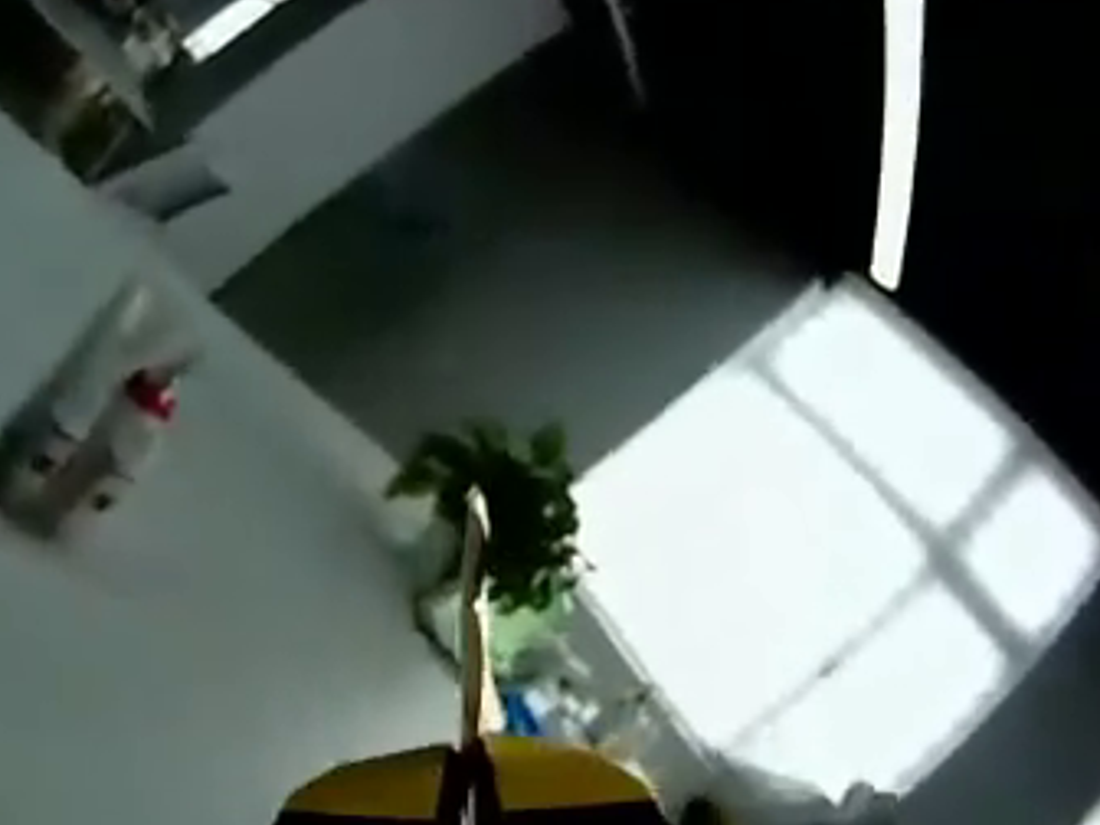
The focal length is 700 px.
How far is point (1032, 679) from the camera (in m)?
1.774
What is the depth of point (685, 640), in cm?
239.8
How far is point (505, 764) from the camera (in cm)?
9.6
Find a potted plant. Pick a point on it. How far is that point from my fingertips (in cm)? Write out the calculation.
Where the fingertips would meet: pixel (454, 690), depth: about 12.4 cm
Potted plant: pixel (525, 473), depth: about 125.2 cm
Forward = object depth - fingertip depth = 125.2 - 12.4 = 112.8 cm
Right of the fingertips: about 10.7 cm
Down from the fingertips: about 4.1 cm
Straight-line distance = sqrt(forward^2 + right^2 + down^2) = sqrt(112.8^2 + 10.7^2 + 4.1^2) = 113.4 cm
